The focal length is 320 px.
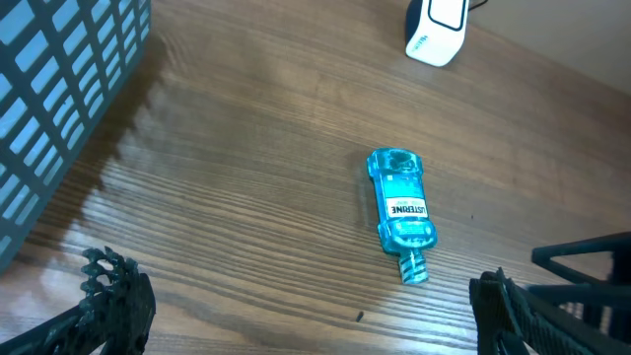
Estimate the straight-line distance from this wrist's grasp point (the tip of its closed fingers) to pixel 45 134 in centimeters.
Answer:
25.6

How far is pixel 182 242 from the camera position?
1.080 ft

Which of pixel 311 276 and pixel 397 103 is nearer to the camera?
pixel 311 276

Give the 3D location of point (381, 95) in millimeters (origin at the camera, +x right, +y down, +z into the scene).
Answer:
(101, -131, 505)

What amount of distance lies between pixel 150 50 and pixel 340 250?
0.34 metres

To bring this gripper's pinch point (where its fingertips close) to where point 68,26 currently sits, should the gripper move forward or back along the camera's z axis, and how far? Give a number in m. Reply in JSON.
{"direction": "forward", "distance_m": 0.116}

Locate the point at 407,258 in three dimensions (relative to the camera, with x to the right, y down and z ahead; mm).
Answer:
(108, 96, 381)

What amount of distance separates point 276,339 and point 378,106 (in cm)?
34.9

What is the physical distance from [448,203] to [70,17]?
463mm

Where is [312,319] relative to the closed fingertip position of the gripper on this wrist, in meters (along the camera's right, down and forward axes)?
(-0.004, 0.119, 0.248)

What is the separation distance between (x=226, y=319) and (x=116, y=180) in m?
0.18

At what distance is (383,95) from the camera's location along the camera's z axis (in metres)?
0.51

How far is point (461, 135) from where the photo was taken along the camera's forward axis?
534mm

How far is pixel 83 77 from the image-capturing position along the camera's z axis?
0.838 feet

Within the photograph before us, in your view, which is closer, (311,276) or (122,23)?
(122,23)

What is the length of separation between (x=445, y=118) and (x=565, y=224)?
0.898ft

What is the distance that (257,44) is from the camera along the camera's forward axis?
461 millimetres

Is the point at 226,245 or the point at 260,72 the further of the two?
the point at 260,72

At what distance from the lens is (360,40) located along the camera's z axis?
0.54 meters

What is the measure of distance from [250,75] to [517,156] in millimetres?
473

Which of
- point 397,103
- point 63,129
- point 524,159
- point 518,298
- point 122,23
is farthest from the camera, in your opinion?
point 524,159

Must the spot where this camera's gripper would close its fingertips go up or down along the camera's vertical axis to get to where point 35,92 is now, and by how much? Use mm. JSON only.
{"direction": "up", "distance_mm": 89}

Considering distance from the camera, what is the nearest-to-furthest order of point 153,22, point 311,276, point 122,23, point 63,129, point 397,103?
point 63,129 → point 122,23 → point 311,276 → point 153,22 → point 397,103

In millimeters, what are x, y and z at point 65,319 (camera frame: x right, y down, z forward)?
(-53, 30, 67)

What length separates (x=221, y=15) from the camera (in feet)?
1.50

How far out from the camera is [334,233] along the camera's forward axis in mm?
390

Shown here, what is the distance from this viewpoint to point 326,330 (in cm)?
34.4
